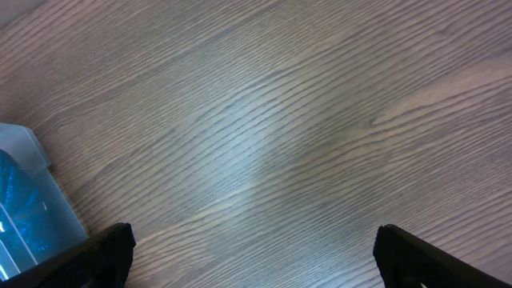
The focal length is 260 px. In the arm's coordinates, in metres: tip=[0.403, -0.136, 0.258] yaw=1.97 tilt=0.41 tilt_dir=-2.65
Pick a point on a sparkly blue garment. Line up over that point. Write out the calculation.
Sparkly blue garment: at (22, 202)
Where the gripper would land: (262, 164)
Offset right in the image ≈ -0.295 m
Offset up in the image ≈ -0.046 m
Image right, in the arm's axes = (cos(yaw), sin(yaw)) = (cos(1.97), sin(1.97)) = (-0.389, 0.921)
Image up, in the arm's axes = (-sin(yaw), cos(yaw)) = (-0.921, -0.389)
Move = offset right × image right + offset up × image up = -0.295 × (-0.389, 0.921) + (-0.046) × (-0.921, -0.389) = (0.157, -0.254) m
New position = tip + move = (0.403, -0.136) + (0.157, -0.254) = (0.560, -0.390) m
Distance to move = √(0.157² + (-0.254)²) = 0.299 m
Lined up before the move (within 0.02 m)? 0.299 ≥ 0.02, so no
